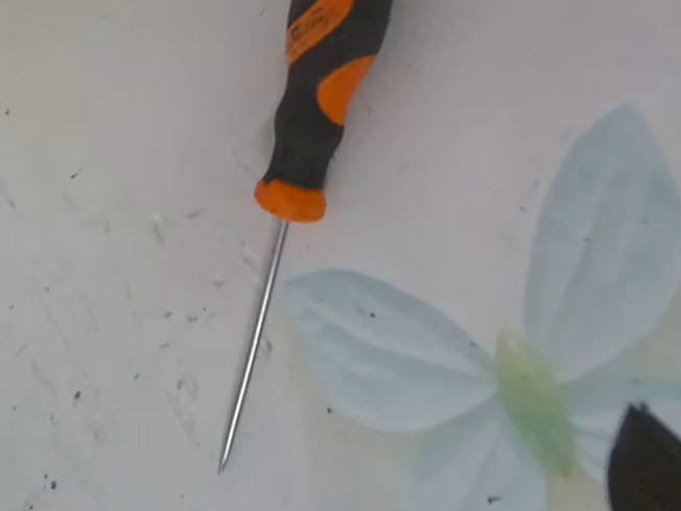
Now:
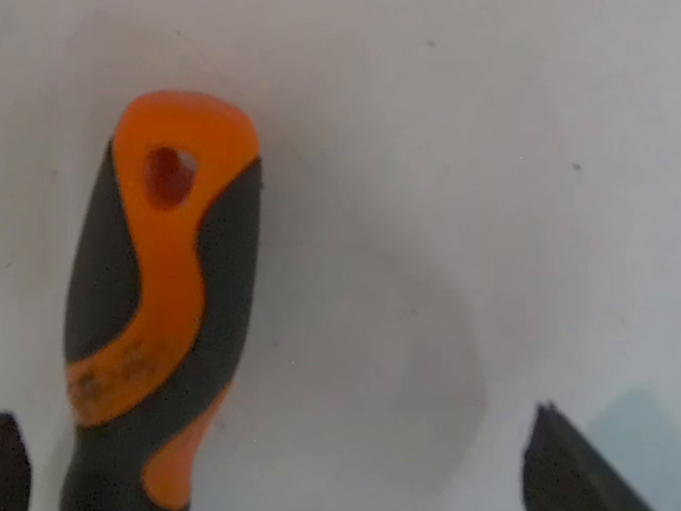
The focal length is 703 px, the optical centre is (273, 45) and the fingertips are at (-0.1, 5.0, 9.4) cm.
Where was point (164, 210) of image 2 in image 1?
out of view
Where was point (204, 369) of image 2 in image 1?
[356, 32]
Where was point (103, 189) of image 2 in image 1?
out of view
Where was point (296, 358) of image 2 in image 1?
[421, 75]
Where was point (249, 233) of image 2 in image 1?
out of view
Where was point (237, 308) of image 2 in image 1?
[379, 9]
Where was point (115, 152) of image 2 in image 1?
out of view
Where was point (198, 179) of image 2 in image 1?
out of view
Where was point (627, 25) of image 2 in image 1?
out of view
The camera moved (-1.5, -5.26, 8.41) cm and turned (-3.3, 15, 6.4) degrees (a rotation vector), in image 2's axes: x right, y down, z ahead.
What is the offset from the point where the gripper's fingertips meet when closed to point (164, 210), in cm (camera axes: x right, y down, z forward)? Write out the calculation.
Match in image 1: out of view, so can't triangulate
Depth by eye: about 9.1 cm
Right of the camera = (x - centre x) * depth / focal length = (164 - 273) * 9.1 / 703 = -1.4 cm
Down from the camera = (y - centre y) * depth / focal length = (210 - 45) * 9.1 / 703 = 2.1 cm
Offset = (right, down, depth) - fingertips = (-1.4, 2.1, 9.1) - (-0.1, 5.0, 9.4) = (-1.3, -2.9, -0.3) cm
Between the fingers? no
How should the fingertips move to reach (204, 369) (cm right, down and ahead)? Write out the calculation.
Match in image 1: (356, 32)
Lens distortion: small
Corrected for the turn = (356, 32) rotated by (3.3, -15, -6.4) degrees = (167, -8)
Parallax in y = -8 - 369 = -377 px
Pixels from centre = -8 - 45 = -53 px
Depth = (focal length * move down - pixels from centre * move ahead) / parallax = (703 * (-5.26) - (-53) * 8.41) / (-377) = (-3697.78 - (-445.73)) / (-377) = -3252.05 / (-377) = 8.6 cm
Right of the camera: about -0.8 cm
Down from the camera: about 3.7 cm
Offset = (right, down, depth) - fingertips = (-0.8, 3.7, 8.6) - (-0.1, 5.0, 9.4) = (-0.7, -1.3, -0.8) cm
Between the fingers? maybe
